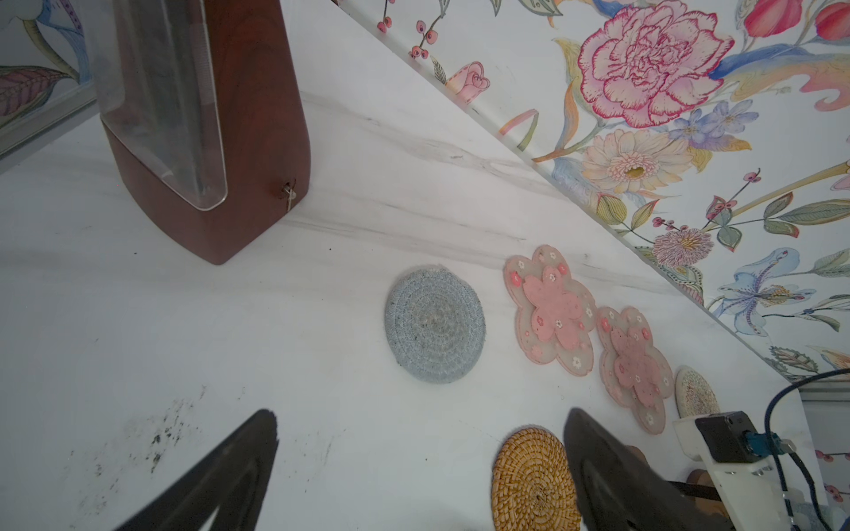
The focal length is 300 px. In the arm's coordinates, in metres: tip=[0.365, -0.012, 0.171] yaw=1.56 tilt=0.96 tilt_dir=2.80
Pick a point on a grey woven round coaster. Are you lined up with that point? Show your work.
Grey woven round coaster: at (434, 324)
Where the gripper would land if it went straight down: (327, 414)
Error right in the image ≈ 0.090 m
Error up in the image ≈ 0.072 m
Image right, in the arm's axes = (cos(yaw), sin(yaw)) = (cos(1.56), sin(1.56)) = (0.011, 1.000)
Image up, in the arm's axes = (-sin(yaw), cos(yaw)) = (-1.000, 0.011)
Move = error right × image right + error up × image up = 0.090 × (0.011, 1.000) + 0.072 × (-1.000, 0.011) = (-0.071, 0.091) m
Goal = tip + move = (0.365, -0.012) + (-0.071, 0.091) = (0.294, 0.079) m
Length of the move = √((-0.071)² + 0.091²) = 0.115 m
Lined up (within 0.02 m)? 0.115 ≥ 0.02, so no
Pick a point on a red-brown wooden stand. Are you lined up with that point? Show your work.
Red-brown wooden stand: at (258, 137)
Where the gripper would land if it went straight down: (327, 414)
Error right in the image ≈ -0.074 m
Error up in the image ≈ 0.141 m
Image right, in the arm's axes = (cos(yaw), sin(yaw)) = (cos(1.56), sin(1.56)) = (0.011, 1.000)
Image up, in the arm's axes = (-sin(yaw), cos(yaw)) = (-1.000, 0.011)
Move = error right × image right + error up × image up = -0.074 × (0.011, 1.000) + 0.141 × (-1.000, 0.011) = (-0.142, -0.072) m
Goal = tip + move = (0.365, -0.012) + (-0.142, -0.072) = (0.223, -0.084) m
Length of the move = √((-0.142)² + (-0.072)²) = 0.159 m
Lined up (within 0.02 m)? 0.159 ≥ 0.02, so no
